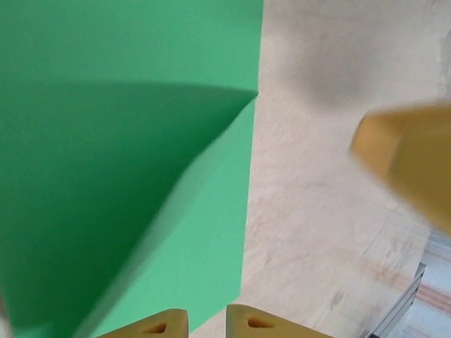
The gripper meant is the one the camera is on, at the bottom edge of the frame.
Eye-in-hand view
> How much do the fingers need to go left or right to get in line with the green sheet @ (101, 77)? Give it in centimetres.
left: 2.5
> How far must I push the gripper forward so the fingertips line up with the green sheet? Give it in centimetres. Leave out the unit.
2.4
> Need the vertical delta between the gripper's pointing axis and the green sheet in gripper coordinates. Give it in centimetres.
up: 5.6
